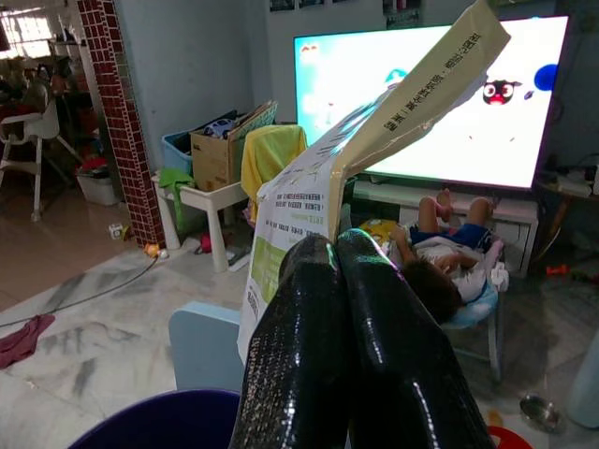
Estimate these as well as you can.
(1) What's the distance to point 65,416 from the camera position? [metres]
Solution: About 1.082m
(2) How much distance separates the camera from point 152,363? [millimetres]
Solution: About 1248mm
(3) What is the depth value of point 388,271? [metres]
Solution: About 0.072m
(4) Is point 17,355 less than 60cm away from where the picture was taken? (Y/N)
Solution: N
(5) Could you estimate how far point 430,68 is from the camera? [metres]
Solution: About 0.104m
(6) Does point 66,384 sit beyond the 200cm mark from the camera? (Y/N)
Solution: N
